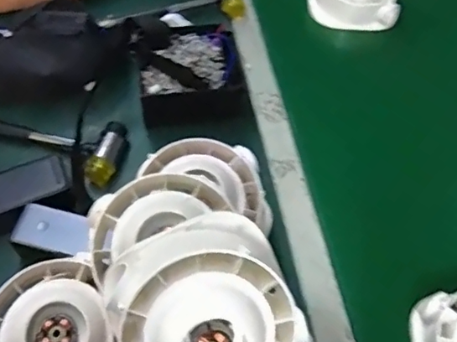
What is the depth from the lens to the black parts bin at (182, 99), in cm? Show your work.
Edges: (140, 80), (243, 80)
True size parallel to the image plane ≈ 14.2 cm
Size in pixels = 243 - 140 = 103 px
Focal length ≈ 510 px
Depth = focal length × true size / size in pixels = 510 × 14.2 / 103 = 70.3 cm
